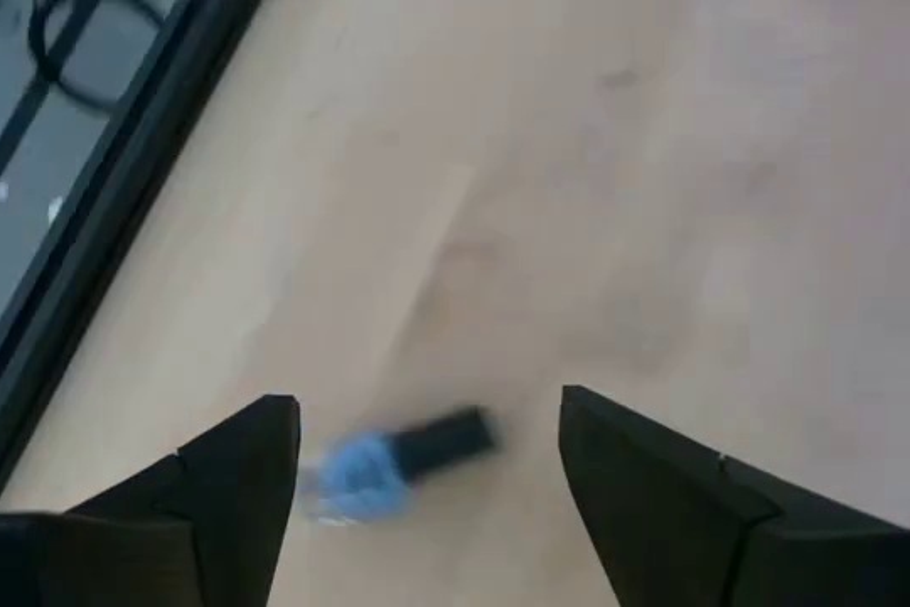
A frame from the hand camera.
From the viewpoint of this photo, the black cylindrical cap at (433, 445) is 16.0 cm away.
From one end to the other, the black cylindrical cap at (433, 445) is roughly 2.9 cm.
